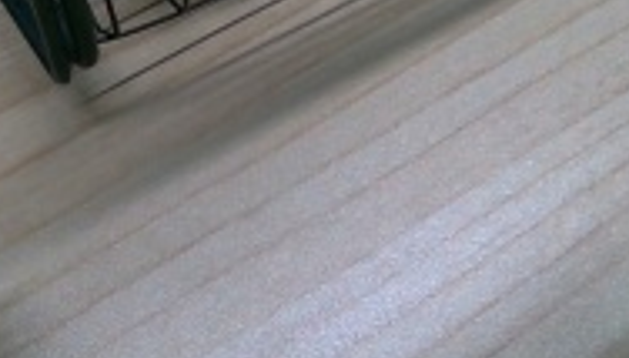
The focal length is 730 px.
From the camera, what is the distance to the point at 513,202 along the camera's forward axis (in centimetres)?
11.4

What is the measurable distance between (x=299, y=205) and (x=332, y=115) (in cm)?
1.8

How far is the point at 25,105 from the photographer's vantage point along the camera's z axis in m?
0.115

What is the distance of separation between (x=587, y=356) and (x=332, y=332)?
3.5cm

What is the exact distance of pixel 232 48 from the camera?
0.124 meters

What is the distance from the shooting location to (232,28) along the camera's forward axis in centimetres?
12.7

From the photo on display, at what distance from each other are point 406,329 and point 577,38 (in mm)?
63

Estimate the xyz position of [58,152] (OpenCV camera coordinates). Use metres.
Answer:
(-0.040, -0.004, 0.111)

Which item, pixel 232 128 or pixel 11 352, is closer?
pixel 11 352

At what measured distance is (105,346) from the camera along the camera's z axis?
0.314ft

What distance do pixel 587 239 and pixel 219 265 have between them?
0.178 ft

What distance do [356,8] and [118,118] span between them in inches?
1.82

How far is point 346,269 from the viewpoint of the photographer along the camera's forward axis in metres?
0.105

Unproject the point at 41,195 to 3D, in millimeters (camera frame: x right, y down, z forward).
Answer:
(-42, 2, 107)

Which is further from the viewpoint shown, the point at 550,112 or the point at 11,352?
the point at 550,112

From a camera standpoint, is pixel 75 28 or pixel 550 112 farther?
pixel 550 112

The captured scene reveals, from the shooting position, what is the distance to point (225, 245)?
0.105 metres

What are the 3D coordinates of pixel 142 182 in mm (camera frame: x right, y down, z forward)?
(-27, 1, 109)

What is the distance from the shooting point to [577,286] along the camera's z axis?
0.107 meters

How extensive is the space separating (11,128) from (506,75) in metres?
0.082

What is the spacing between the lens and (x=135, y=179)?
110mm
